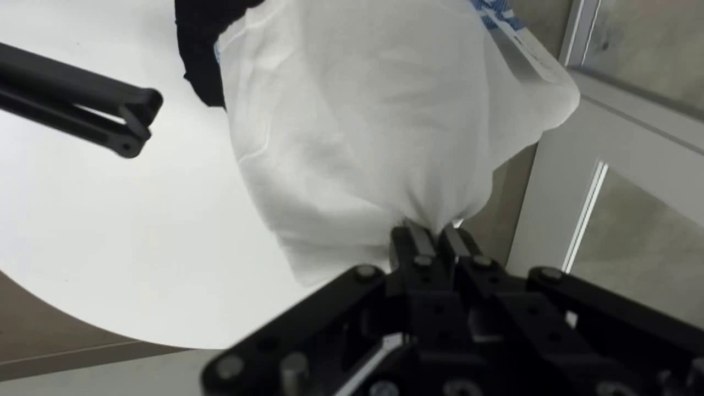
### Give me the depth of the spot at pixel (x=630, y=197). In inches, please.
roughly 56.5 in

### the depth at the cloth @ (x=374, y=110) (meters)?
roughly 0.168 m

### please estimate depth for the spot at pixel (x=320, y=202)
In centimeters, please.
roughly 17.4 cm

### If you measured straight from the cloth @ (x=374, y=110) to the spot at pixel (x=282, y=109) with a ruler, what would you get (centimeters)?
roughly 4.2 cm

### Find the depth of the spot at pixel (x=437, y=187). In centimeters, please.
roughly 15.9 cm

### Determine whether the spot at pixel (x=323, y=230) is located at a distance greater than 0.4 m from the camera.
no

